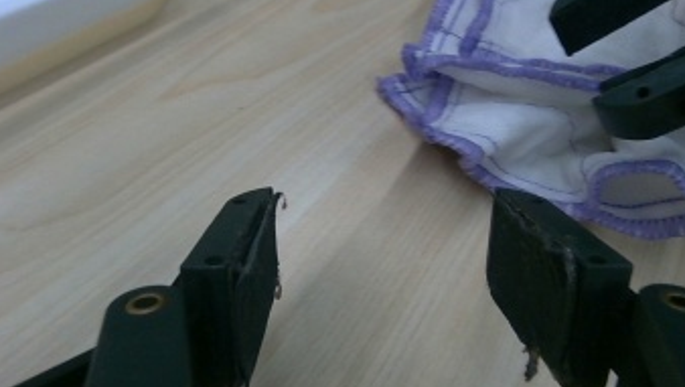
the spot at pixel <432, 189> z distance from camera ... 15.8 centimeters
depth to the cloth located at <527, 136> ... 14.6 centimeters
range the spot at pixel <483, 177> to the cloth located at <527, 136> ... 2.0 centimeters
